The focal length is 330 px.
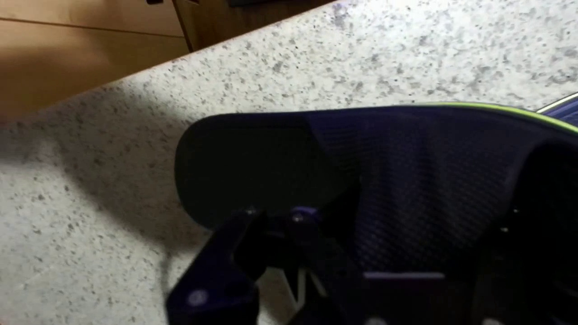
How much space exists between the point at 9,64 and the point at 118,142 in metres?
0.344

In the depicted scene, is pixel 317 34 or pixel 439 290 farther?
pixel 317 34

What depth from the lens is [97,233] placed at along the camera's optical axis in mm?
480

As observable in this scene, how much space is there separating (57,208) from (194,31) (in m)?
0.906

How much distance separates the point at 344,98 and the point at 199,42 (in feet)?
3.334

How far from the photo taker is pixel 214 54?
369 millimetres

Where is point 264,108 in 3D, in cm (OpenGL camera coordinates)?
(-3.0, 6.2, -37.4)

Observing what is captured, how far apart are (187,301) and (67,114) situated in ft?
1.462

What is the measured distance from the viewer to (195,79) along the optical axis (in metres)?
0.381

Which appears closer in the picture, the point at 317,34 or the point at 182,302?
the point at 182,302

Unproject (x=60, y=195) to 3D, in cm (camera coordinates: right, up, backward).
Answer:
(-33.0, -4.6, -47.4)

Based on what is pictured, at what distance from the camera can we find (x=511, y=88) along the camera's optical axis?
31.4 cm

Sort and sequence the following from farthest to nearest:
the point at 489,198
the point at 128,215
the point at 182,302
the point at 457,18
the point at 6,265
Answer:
the point at 6,265 > the point at 128,215 > the point at 457,18 > the point at 489,198 > the point at 182,302

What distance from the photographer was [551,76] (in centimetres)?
30.4

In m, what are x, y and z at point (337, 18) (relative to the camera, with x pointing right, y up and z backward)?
(0.046, 0.143, -0.329)

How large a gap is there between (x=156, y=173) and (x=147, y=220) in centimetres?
7.4

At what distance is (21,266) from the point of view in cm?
53.5

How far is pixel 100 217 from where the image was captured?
1.541ft

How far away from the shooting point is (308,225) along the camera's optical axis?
0.119 m

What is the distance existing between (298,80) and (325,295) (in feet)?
0.975

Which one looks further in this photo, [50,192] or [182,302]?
[50,192]

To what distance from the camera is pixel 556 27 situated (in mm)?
292

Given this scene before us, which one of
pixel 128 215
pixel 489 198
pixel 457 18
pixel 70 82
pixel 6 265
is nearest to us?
pixel 489 198
